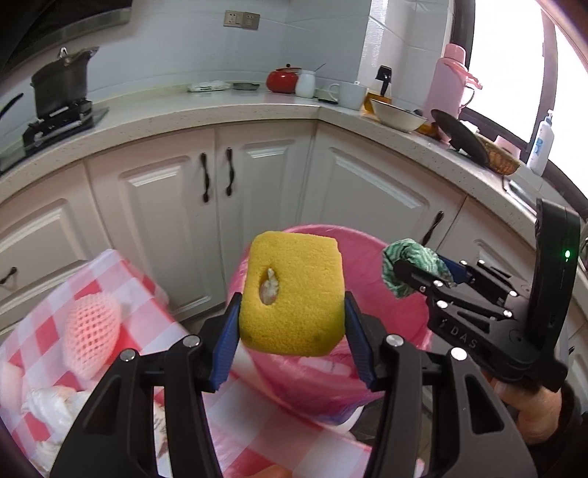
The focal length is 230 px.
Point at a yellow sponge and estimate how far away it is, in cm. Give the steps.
Pixel: (294, 294)
Opposite edges: (242, 289), (344, 299)
Size in the image = sqrt((344 - 242)^2 + (299 - 289)^2) = 102 px
Real size: about 5.2 cm
Depth = focal length * real size / size in the image = 230 * 5.2 / 102 = 11.7 cm
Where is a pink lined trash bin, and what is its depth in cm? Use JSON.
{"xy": [371, 254], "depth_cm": 33.7}
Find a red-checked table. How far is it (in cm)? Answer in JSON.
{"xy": [140, 294], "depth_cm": 27.2}
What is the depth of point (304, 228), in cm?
32.4
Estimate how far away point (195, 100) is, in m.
0.476
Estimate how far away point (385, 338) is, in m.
0.077
